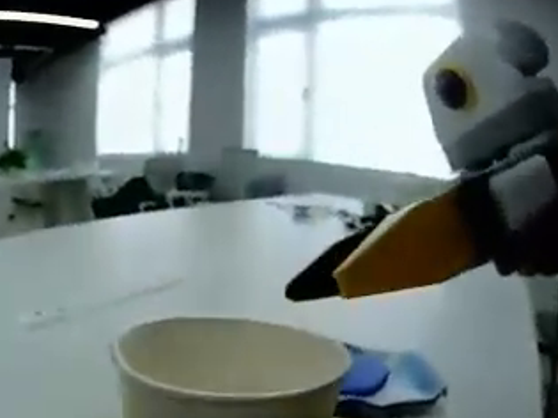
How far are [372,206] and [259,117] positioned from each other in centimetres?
172.3

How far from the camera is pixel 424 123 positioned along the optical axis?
2368 millimetres

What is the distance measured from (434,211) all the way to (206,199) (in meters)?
2.55

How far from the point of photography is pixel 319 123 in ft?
9.15

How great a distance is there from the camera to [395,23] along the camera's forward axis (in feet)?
7.77

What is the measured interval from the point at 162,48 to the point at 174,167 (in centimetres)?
149.3

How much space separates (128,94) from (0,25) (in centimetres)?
223.9

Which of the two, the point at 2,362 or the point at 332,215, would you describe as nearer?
the point at 2,362

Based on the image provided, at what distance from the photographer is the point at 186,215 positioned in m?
1.26

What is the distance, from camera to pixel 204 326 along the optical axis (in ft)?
0.41

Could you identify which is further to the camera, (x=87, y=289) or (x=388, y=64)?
(x=388, y=64)

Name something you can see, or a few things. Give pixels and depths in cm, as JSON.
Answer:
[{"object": "white table", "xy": [142, 257], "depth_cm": 73.9}]

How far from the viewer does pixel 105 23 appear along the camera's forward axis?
13.345ft

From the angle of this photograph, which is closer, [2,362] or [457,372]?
[2,362]

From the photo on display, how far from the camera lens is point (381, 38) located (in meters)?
2.44

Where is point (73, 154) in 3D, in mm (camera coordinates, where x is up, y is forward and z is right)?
(839, 4640, -2789)

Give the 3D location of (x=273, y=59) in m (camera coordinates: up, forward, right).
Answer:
(1.229, 2.927, -0.006)

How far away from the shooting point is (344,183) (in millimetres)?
2701
